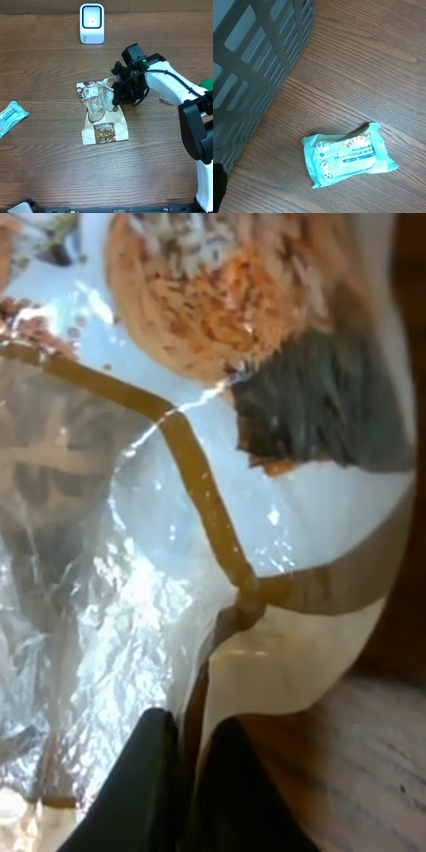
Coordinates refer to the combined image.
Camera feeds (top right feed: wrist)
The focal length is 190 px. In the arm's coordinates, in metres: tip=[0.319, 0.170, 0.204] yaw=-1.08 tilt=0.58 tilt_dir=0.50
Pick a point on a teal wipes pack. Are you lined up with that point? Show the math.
Teal wipes pack: pixel (348, 155)
Where the gripper would land: (320, 146)
Gap right in the image ≈ 0.040 m
Gap up in the image ≈ -0.011 m
Image right, in the arm's axes = (cos(yaw), sin(yaw)) = (cos(-1.08), sin(-1.08)) = (0.471, -0.882)
Image up, in the arm's axes = (-sin(yaw), cos(yaw)) = (0.882, 0.471)
Move = gap right × image right + gap up × image up = 0.040 × (0.471, -0.882) + (-0.011) × (0.882, 0.471) = (0.009, -0.040) m
Goal = tip + move = (0.319, 0.170) + (0.009, -0.040) = (0.328, 0.130) m
Length of the move = √(0.009² + (-0.040)²) = 0.041 m
Lined up (within 0.02 m)? 0.041 ≥ 0.02, so no
